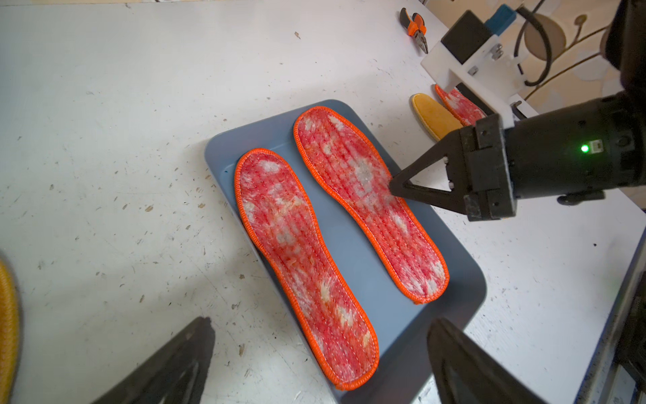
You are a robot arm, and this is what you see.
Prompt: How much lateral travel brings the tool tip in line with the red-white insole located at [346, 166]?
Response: Right 3.0 cm.

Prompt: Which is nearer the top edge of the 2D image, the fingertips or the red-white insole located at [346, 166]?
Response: The red-white insole located at [346, 166].

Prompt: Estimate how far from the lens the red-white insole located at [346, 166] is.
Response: Approximately 27.2 cm.

